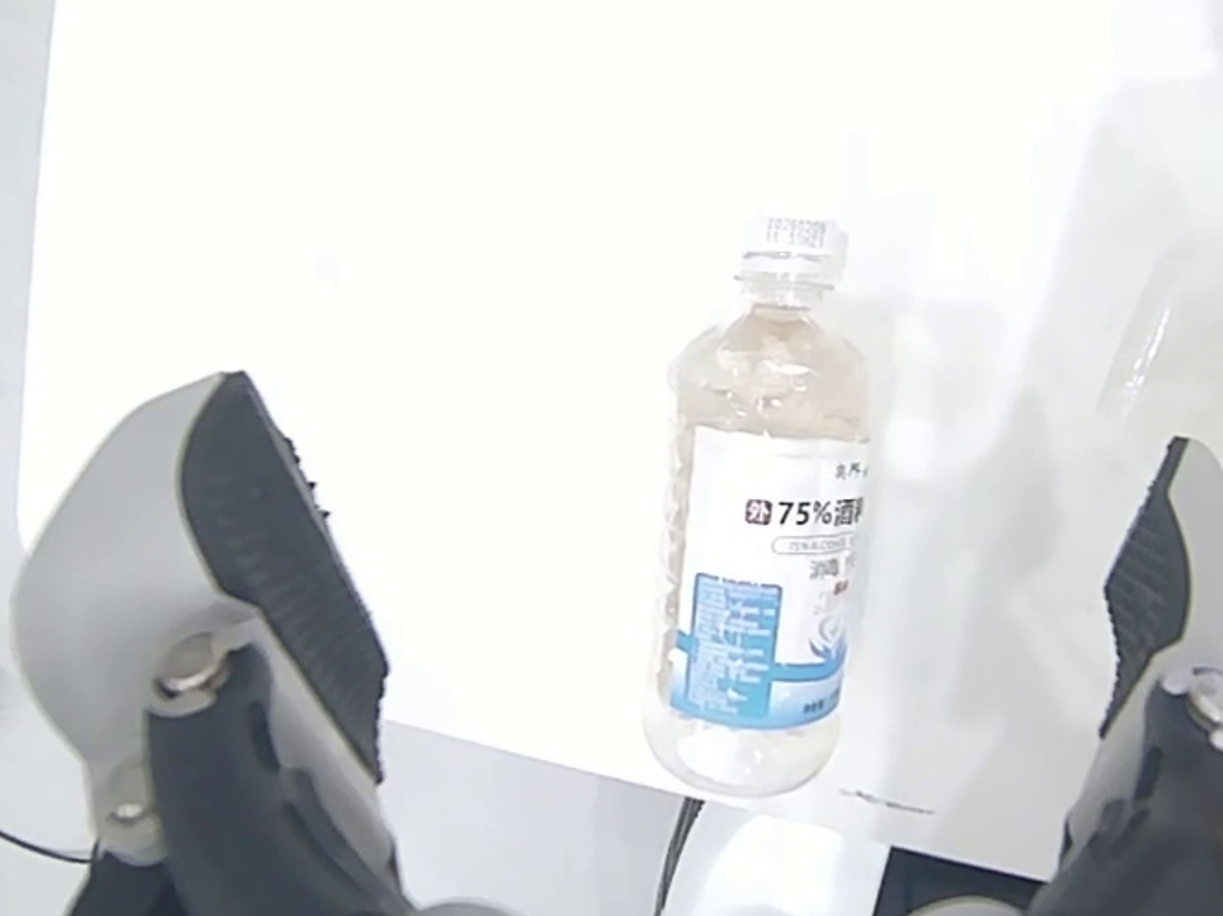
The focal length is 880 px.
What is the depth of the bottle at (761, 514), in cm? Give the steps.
Actual size ≈ 18.0 cm
Endpoints: (741, 796), (784, 220)
Size in pixels = √((784 − 741)² + (796 − 220)²) = 578 px
Depth = focal length × actual size ÷ size in pixels = 880 × 18.0 ÷ 578 = 27.4 cm
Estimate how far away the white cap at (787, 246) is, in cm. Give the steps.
Actual size ≈ 3.1 cm
Endpoints: (747, 240), (845, 255)
Size in pixels = √((845 − 747)² + (255 − 240)²) = 99 px
Depth = focal length × actual size ÷ size in pixels = 880 × 3.1 ÷ 99 = 27.6 cm
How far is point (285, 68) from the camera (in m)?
0.31
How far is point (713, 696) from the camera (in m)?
0.27
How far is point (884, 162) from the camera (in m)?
0.30
